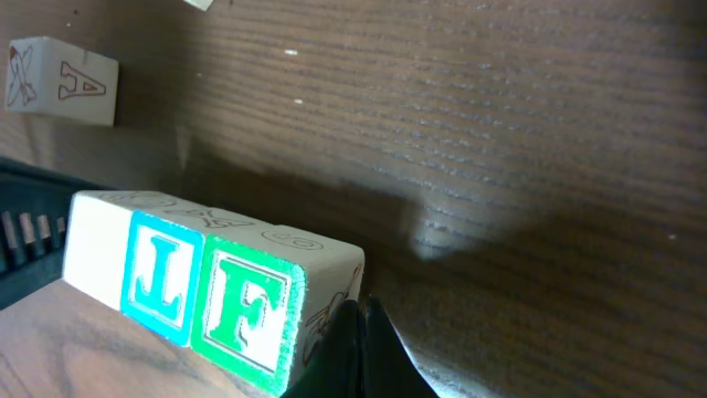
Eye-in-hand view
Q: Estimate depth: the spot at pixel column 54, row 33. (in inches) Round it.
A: Roughly 7 in.
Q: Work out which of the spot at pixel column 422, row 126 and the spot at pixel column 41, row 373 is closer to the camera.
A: The spot at pixel column 422, row 126.
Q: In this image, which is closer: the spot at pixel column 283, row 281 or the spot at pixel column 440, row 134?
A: The spot at pixel column 283, row 281.
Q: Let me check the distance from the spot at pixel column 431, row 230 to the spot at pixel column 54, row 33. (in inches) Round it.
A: Roughly 9 in.
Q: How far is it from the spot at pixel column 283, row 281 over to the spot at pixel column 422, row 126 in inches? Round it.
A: Roughly 2 in.
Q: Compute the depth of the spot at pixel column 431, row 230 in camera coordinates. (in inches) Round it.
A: Roughly 4 in.
